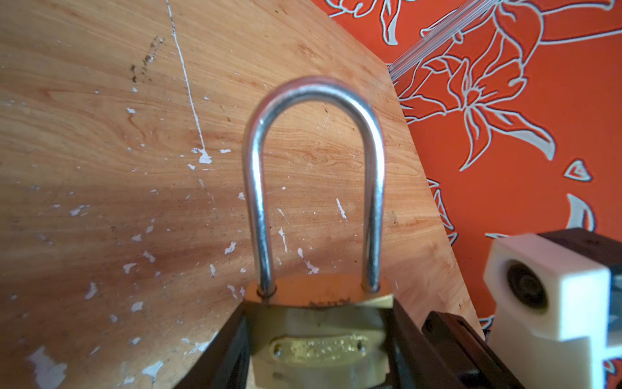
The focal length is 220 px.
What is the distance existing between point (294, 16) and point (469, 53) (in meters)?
0.50

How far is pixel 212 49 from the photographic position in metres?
0.24

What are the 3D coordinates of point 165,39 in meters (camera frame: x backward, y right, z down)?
(-0.203, -0.141, -0.129)

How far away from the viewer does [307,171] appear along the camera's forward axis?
0.905 ft

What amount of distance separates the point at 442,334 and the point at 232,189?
0.629ft

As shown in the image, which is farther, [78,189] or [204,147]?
[204,147]

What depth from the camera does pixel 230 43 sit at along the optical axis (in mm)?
258

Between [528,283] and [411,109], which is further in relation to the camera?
[411,109]

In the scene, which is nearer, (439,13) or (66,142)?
(66,142)

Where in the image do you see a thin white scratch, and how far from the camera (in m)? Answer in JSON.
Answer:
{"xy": [185, 74], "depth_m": 0.205}

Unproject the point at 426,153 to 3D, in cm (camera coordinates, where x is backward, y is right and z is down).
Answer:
(-65.7, 33.2, -9.4)

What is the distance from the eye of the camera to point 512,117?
1.698ft

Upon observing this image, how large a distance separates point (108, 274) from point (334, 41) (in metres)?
0.50

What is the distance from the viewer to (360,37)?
58.6cm

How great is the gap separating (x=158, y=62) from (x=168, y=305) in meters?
0.19

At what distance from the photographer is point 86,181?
0.14 m

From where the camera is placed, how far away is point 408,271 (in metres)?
0.36

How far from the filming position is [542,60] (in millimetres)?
484
